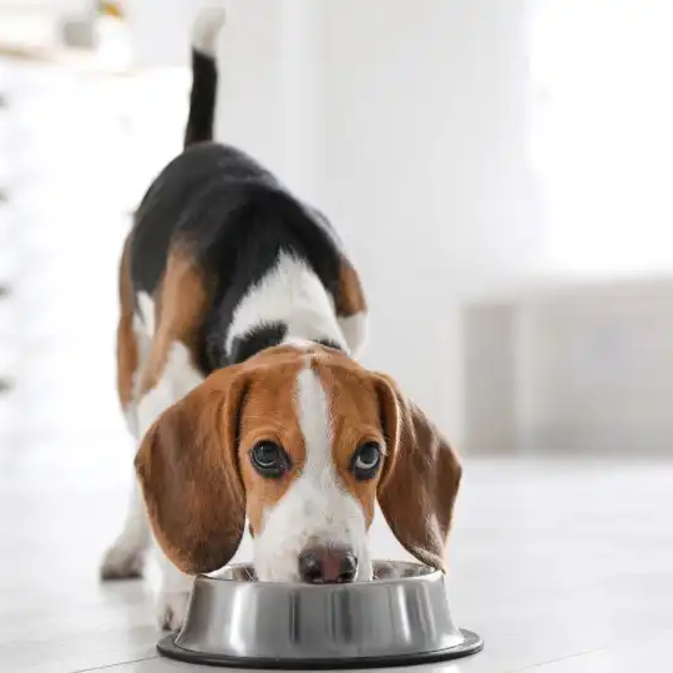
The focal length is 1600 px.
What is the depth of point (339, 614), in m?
1.238
